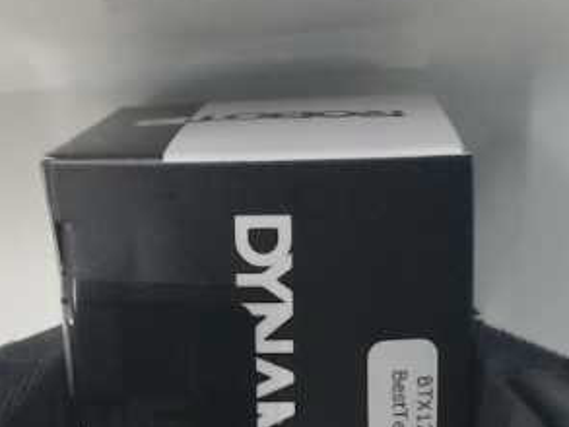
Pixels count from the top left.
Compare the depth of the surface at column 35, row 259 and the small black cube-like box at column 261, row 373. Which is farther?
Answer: the surface at column 35, row 259
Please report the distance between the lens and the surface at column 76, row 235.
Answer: 5.2 in
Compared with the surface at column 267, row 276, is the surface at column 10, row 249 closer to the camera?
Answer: no
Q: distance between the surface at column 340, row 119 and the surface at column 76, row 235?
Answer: 1.5 in
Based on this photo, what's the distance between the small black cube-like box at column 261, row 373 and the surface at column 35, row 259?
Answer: 2.8 in
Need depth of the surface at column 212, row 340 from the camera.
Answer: 5.4 in
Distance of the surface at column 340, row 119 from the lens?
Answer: 6.1 in
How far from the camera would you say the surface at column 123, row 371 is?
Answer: 5.4 in
